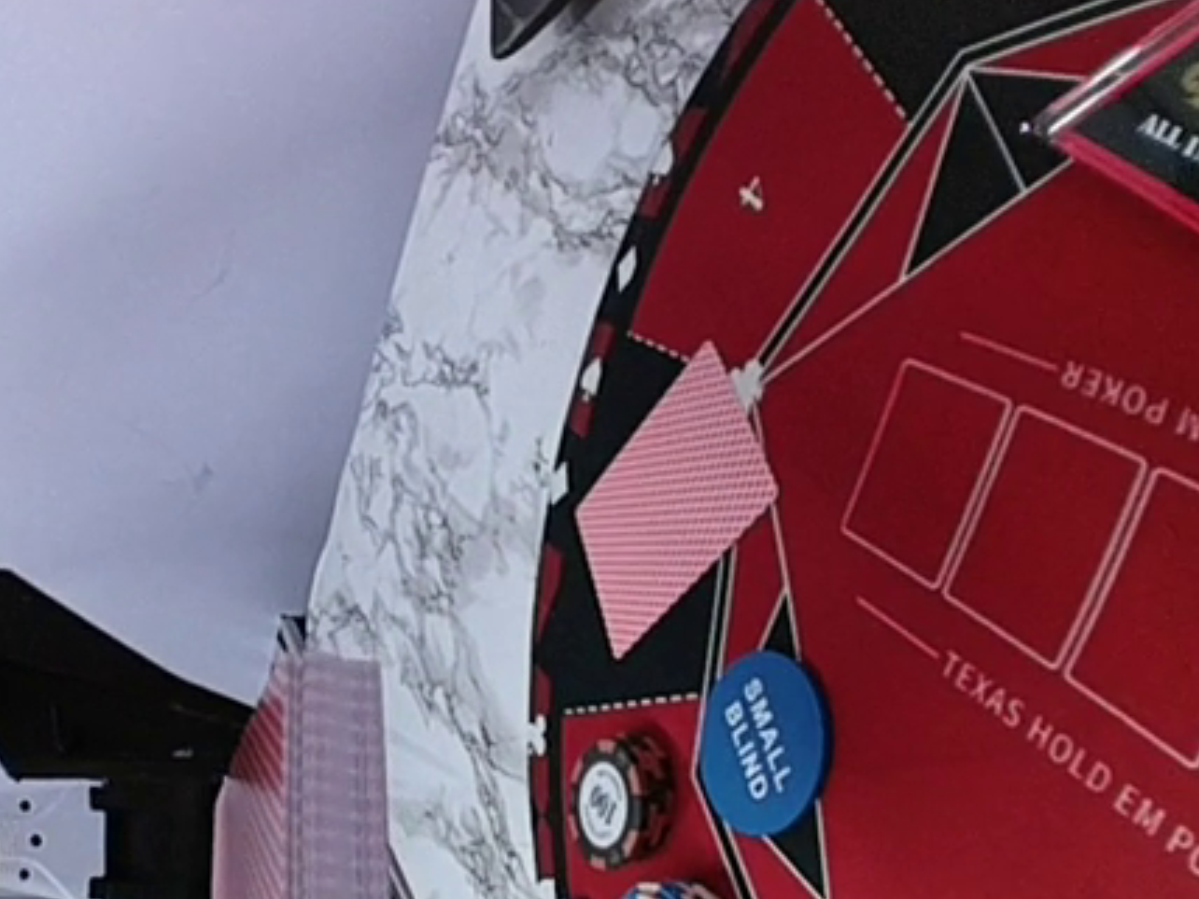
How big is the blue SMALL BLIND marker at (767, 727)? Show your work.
True span ≈ 4.8 cm
Endpoints: (767, 653), (767, 835)
Span in the image = 835 - 653 = 182 px
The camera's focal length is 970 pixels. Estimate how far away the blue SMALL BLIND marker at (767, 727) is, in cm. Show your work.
Depth = focal length · true span / span in the image = 970 · 4.8 / 182 = 25.6 cm
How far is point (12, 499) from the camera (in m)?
0.62
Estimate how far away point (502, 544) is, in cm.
40.8
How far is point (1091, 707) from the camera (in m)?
0.16
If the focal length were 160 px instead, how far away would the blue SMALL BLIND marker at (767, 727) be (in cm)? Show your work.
Depth = focal length · true span / span in the image = 160 · 4.8 / 182 = 4.2 cm
